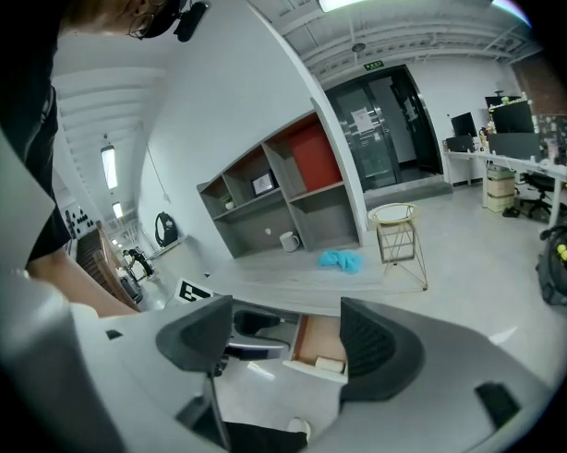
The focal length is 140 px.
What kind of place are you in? An indoor office or workspace.
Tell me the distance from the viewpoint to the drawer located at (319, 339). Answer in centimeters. 39.7
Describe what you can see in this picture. A gripper's two dark jaws point toward an open drawer below a light tabletop, which has a grey shelf unit, a mug and a blue cloth on it, with a wire-legged stool, a glass door and computer desks beyond.
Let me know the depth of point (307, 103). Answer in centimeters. 49.6
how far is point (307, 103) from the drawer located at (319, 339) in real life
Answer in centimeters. 94.4
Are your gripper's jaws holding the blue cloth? No, they aren't.
